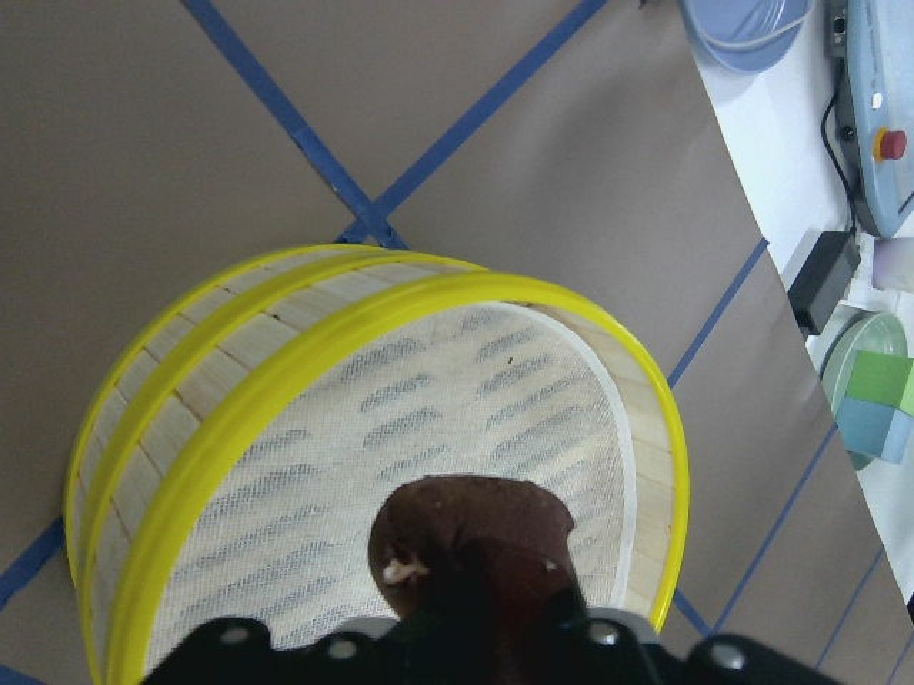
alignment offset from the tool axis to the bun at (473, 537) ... 10mm left and 21mm up
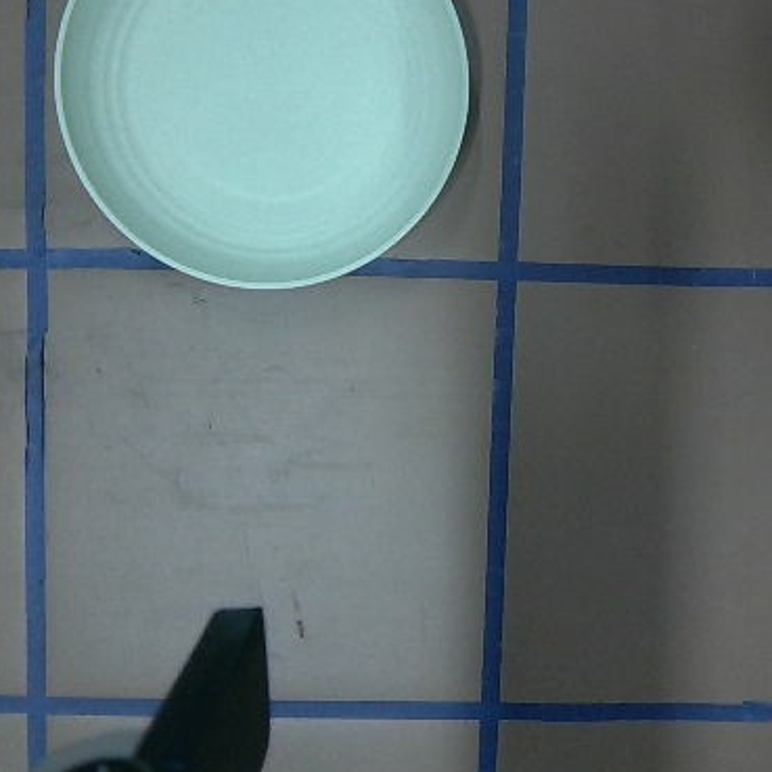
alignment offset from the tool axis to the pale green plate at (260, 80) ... 126mm left and 121mm up
